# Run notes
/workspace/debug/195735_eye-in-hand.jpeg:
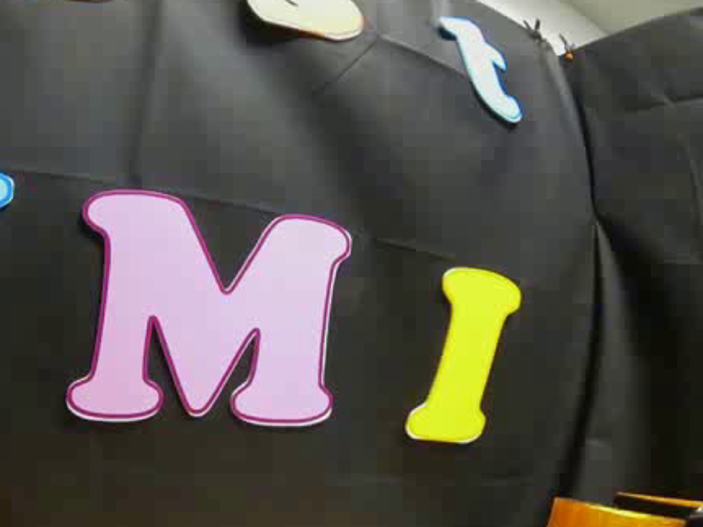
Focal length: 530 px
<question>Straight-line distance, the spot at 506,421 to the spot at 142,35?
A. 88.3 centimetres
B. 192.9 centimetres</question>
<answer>A</answer>
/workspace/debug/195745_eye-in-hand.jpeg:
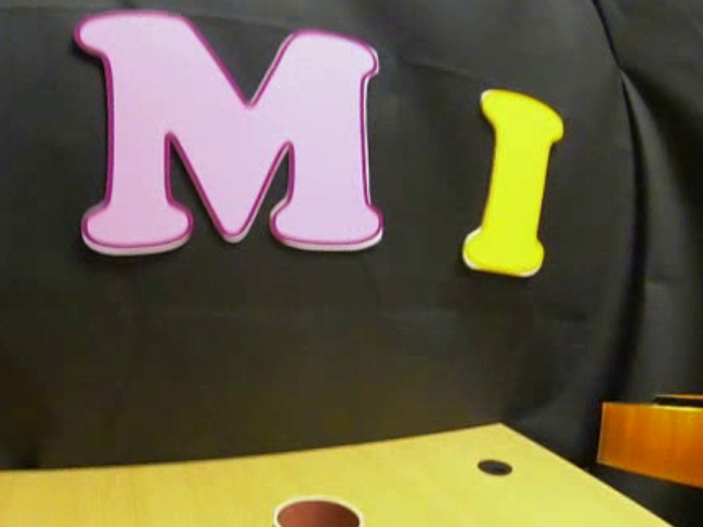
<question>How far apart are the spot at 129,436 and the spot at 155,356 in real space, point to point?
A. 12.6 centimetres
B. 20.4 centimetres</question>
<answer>A</answer>
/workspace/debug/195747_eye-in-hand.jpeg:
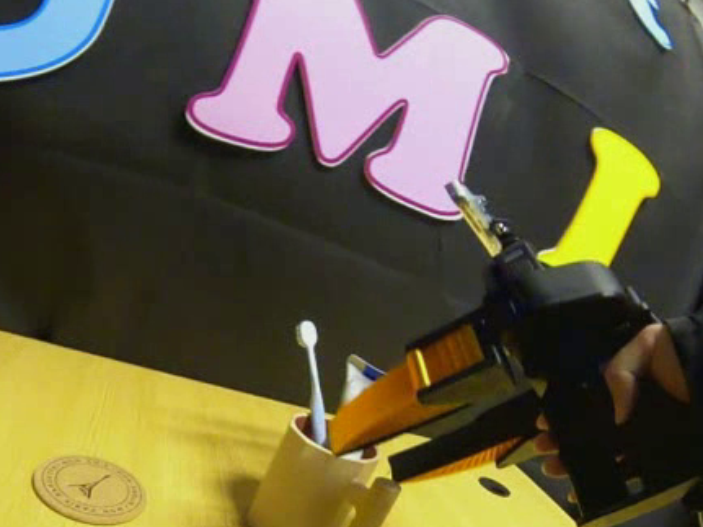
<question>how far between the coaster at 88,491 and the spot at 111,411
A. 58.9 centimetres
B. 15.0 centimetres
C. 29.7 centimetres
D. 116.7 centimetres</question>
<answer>B</answer>
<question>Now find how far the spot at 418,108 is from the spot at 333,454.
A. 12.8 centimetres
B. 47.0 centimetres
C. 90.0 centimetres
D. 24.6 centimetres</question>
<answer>B</answer>
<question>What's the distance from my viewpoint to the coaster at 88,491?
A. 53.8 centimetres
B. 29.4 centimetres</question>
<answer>B</answer>
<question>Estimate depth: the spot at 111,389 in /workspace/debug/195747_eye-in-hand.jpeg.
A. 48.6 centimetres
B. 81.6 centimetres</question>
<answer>A</answer>
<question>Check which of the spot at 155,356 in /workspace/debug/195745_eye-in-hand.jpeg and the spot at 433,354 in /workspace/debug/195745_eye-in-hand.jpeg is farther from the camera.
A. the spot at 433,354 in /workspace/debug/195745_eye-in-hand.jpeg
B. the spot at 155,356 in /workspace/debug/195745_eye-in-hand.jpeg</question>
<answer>A</answer>
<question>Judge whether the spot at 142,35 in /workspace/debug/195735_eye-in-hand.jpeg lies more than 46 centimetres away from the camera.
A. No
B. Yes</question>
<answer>B</answer>
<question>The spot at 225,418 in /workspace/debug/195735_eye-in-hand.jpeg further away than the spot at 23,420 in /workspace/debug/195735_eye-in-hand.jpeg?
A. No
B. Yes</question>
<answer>B</answer>
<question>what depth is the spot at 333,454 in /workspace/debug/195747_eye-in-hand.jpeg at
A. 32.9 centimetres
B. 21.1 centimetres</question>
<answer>A</answer>
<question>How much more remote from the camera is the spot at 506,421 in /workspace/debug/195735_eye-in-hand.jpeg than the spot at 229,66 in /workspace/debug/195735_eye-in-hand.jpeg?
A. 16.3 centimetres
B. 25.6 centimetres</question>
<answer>A</answer>
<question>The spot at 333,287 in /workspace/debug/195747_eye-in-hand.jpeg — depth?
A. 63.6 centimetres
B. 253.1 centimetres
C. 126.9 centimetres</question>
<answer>A</answer>
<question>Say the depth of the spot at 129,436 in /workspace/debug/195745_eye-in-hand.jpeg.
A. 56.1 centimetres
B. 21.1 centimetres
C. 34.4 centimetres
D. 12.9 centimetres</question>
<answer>A</answer>
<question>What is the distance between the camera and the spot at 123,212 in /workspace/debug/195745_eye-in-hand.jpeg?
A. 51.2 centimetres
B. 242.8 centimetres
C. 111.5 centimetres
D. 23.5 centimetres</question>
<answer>A</answer>
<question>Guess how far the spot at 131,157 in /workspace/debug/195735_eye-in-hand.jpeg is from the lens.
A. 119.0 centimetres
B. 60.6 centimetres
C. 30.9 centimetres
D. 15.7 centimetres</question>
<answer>B</answer>
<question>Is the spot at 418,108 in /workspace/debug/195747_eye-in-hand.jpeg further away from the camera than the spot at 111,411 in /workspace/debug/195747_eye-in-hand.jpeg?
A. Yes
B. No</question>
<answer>A</answer>
